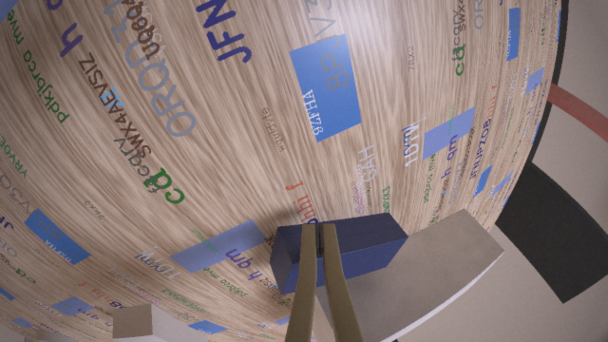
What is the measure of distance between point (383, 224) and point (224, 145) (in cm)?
12.8

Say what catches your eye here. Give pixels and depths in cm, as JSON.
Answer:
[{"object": "block", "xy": [356, 248], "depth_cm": 14.5}, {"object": "box", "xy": [415, 279], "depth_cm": 19.1}]

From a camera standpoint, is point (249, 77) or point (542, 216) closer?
point (249, 77)

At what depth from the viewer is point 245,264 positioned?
159mm

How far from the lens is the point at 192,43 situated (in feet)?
0.238

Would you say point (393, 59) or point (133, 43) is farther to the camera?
point (393, 59)

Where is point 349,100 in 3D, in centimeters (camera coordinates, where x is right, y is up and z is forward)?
(2.2, 3.5, 11.2)

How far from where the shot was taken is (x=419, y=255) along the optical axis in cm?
21.3

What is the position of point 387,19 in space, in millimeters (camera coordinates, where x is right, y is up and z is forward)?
(39, 71, 92)

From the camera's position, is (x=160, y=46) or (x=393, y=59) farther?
(x=393, y=59)

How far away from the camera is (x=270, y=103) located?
9.9cm

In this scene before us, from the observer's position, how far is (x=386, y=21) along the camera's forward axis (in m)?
0.092

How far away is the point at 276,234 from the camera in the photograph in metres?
0.147

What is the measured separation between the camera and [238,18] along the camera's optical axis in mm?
73

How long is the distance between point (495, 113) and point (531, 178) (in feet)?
4.269

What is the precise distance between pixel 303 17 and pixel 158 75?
6.1 centimetres

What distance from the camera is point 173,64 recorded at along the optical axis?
0.074 m

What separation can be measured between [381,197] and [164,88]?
0.153 m
